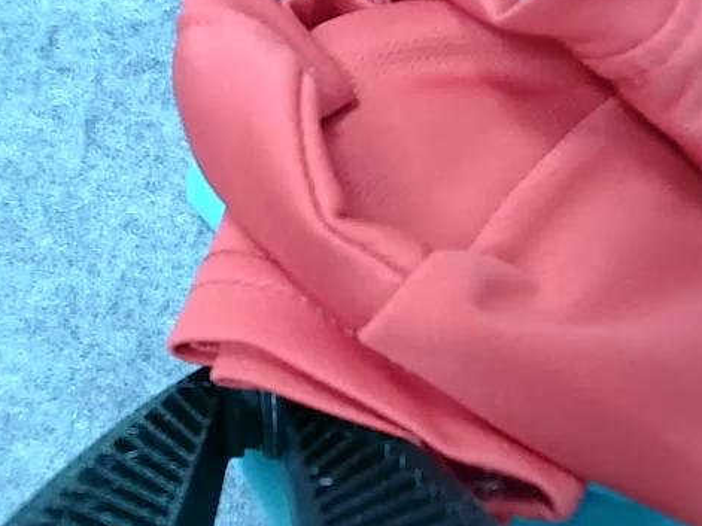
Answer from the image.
### What's the extra depth of the point at <54, 115> beyond the point at <307, 325>? Report lengths in centimeters.
7.6 centimetres

### Which is the more distant of the point at <362, 27> and the point at <658, 471>?
the point at <362, 27>

### Tell me how far into the scene the point at <525, 304> sits, measured from the camera. Report lengths in centimeters.
9.2 centimetres

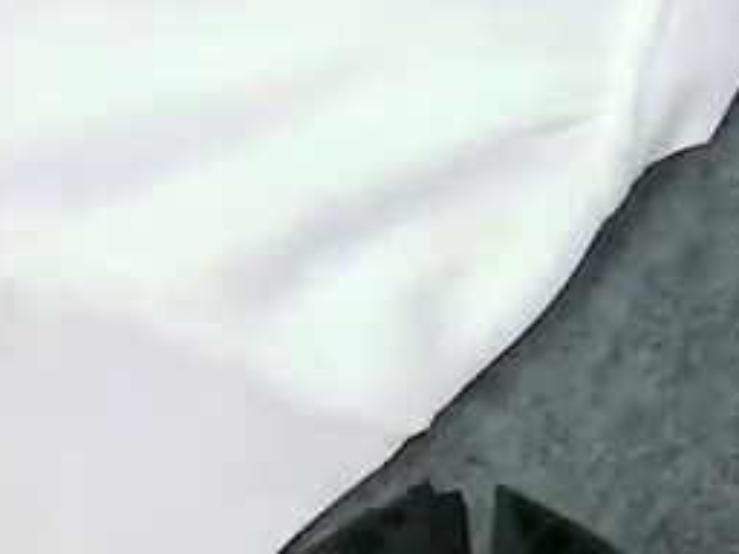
### Tell me how far into the scene the point at <18, 367> sits, measured from the camera. Report lengths in centimeters.
23.9 centimetres

